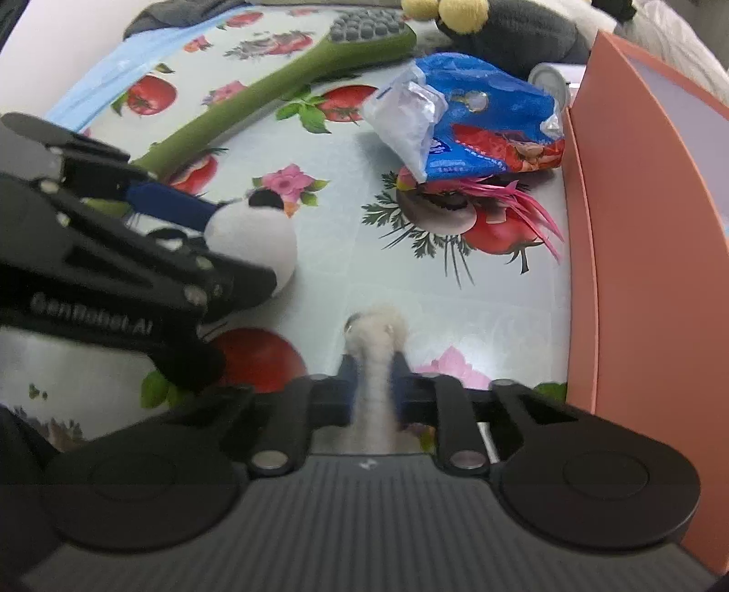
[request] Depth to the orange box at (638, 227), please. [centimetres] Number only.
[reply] 12.4
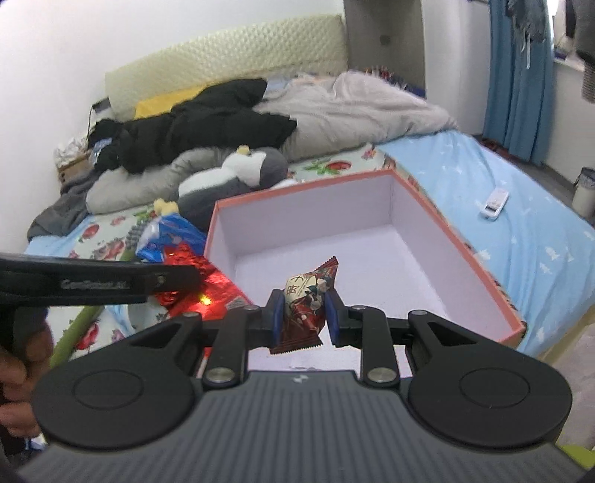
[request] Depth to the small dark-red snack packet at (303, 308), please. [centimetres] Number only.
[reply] 12.8
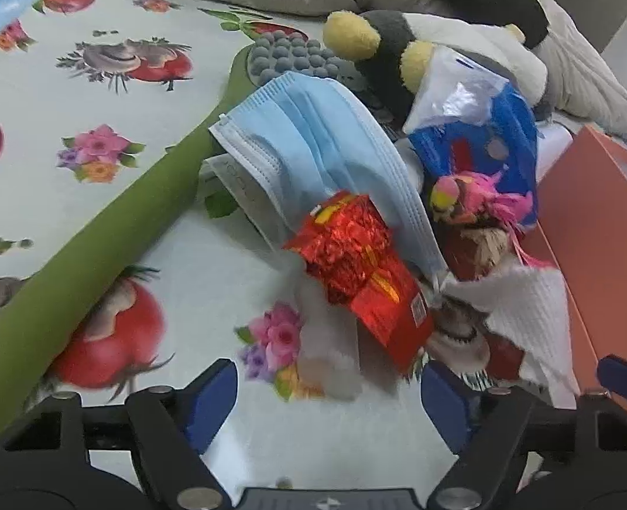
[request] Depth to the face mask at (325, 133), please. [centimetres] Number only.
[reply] 24.7
